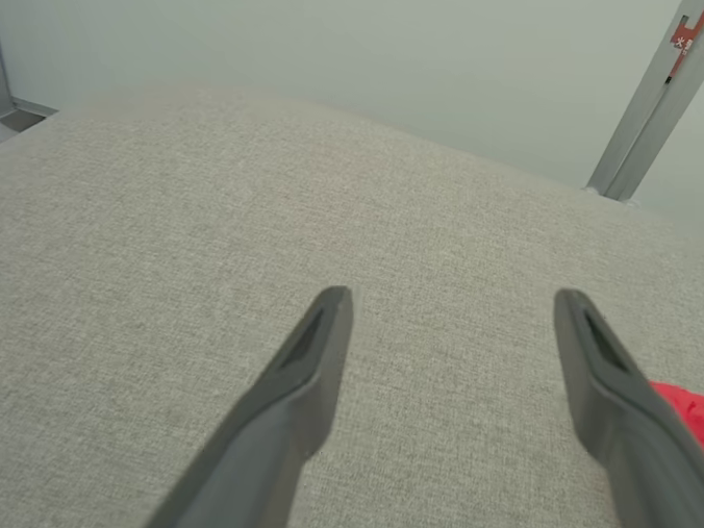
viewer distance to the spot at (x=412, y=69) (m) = 0.72
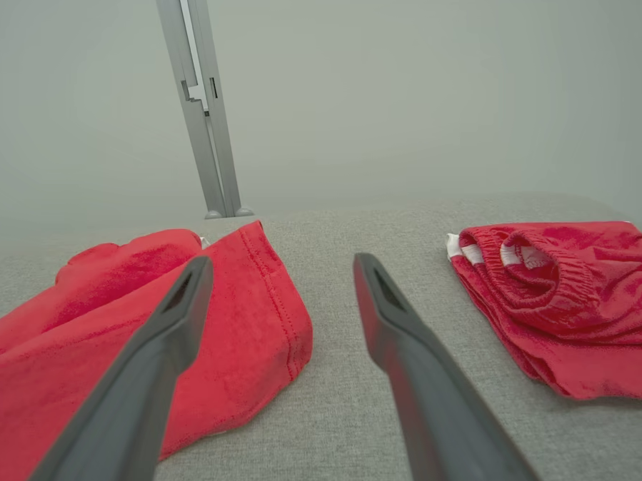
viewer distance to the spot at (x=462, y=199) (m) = 0.46
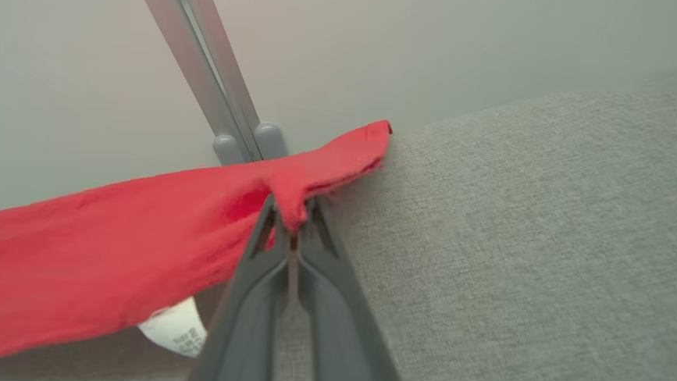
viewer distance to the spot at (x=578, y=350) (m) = 0.16
